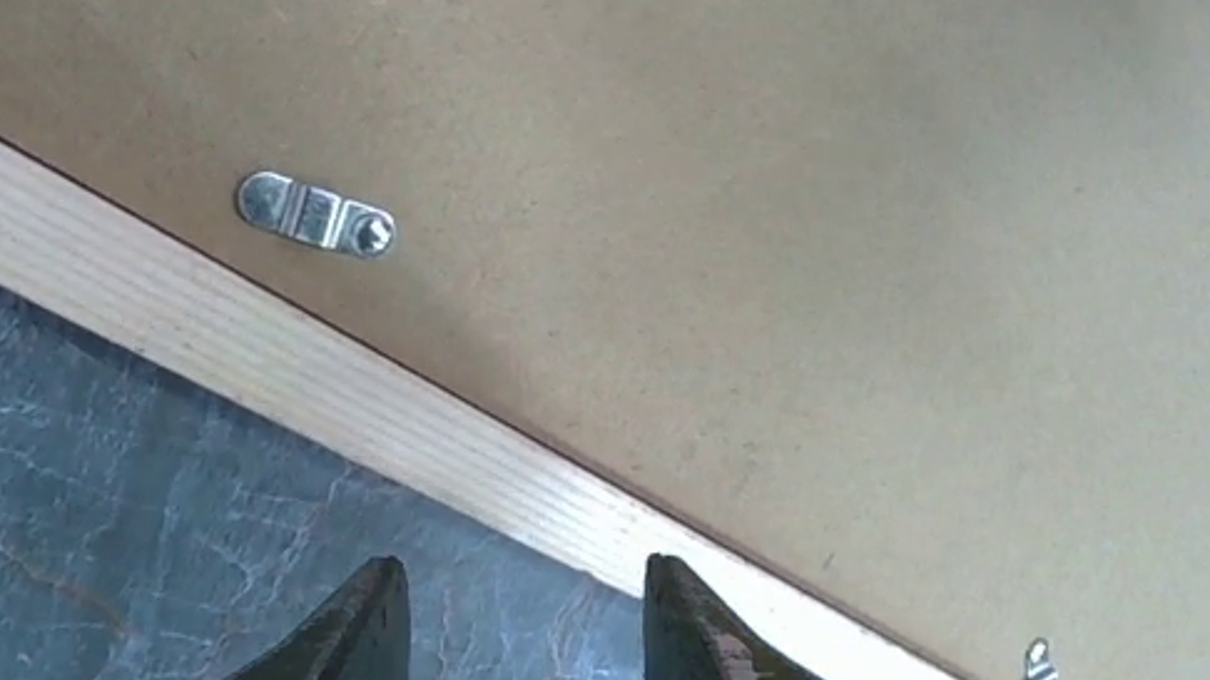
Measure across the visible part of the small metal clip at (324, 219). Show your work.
True size: about 2.3 cm
Edges: (240, 191), (391, 242)
Size in the image = sqrt((391 - 240)^2 + (242 - 191)^2) = 159 px
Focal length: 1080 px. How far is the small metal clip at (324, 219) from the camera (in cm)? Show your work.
Distance from the camera = focal length * true size / size in the image = 1080 * 2.3 / 159 = 15.6 cm
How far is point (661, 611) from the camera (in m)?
0.123
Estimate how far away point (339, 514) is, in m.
0.179
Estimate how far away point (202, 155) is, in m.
0.144
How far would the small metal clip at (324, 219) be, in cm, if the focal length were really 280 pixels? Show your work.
Distance from the camera = focal length * true size / size in the image = 280 * 2.3 / 159 = 4.1 cm
